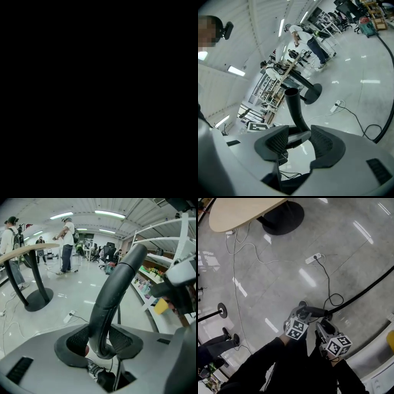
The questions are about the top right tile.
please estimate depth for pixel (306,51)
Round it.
~429 cm
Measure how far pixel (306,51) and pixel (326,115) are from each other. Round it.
~562 cm
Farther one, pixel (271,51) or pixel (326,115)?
Pixel (271,51)
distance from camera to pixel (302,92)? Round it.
~190 cm
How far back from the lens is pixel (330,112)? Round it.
~74 cm
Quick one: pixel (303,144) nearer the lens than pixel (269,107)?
Yes
